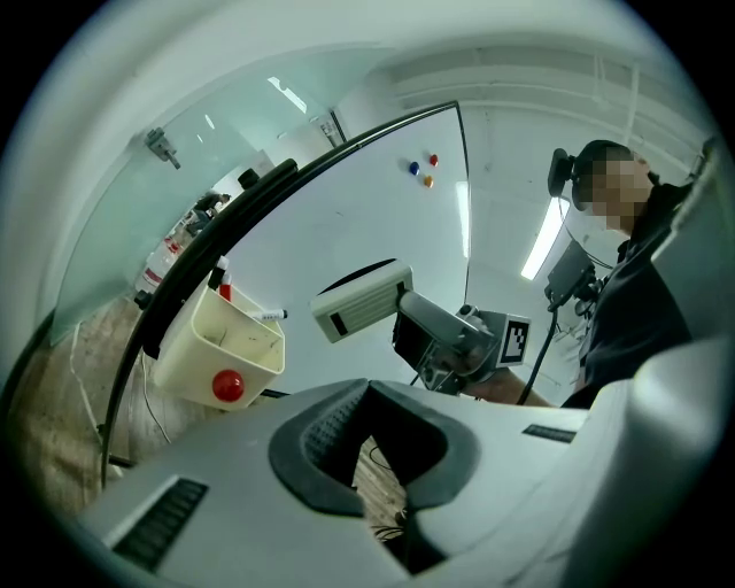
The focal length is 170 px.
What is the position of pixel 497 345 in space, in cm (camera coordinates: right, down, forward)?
(14.8, 5.9, 16.6)

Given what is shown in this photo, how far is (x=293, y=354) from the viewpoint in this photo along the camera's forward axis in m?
0.307

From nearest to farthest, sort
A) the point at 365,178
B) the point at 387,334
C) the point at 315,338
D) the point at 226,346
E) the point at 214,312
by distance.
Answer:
1. the point at 214,312
2. the point at 226,346
3. the point at 365,178
4. the point at 315,338
5. the point at 387,334

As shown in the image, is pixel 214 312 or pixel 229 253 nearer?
pixel 214 312

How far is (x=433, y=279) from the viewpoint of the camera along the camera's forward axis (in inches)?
23.83

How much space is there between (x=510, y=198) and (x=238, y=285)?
9.610 feet

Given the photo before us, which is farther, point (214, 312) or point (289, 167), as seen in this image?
point (289, 167)

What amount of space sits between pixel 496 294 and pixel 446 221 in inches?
124.35

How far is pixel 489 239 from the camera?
253.0cm

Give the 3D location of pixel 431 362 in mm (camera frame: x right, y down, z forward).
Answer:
(84, 93, 214)

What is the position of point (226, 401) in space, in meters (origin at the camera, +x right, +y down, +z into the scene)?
(-0.132, 0.102, 0.120)

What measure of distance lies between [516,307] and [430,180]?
3408 millimetres

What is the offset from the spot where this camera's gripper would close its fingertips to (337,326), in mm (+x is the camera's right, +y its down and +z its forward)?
(-39, -19, 60)

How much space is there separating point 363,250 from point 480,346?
25.1 cm

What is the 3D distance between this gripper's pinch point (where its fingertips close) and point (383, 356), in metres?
0.493

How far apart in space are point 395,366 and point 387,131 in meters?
0.761

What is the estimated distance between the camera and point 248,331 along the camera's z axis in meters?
0.183

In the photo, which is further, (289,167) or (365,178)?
(365,178)

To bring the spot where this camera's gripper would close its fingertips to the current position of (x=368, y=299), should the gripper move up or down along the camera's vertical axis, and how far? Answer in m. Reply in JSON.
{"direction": "up", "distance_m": 0.047}

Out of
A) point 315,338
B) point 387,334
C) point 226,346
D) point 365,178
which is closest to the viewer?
point 226,346

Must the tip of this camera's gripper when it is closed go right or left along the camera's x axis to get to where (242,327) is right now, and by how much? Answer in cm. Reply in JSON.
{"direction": "left", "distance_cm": 15.4}

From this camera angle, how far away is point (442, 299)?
0.763 meters

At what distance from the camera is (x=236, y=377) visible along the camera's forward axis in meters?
0.131

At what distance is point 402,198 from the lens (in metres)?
0.341

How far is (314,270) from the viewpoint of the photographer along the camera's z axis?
0.897ft

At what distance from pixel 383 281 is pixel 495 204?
9.510 ft

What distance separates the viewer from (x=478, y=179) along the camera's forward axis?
191.3 cm
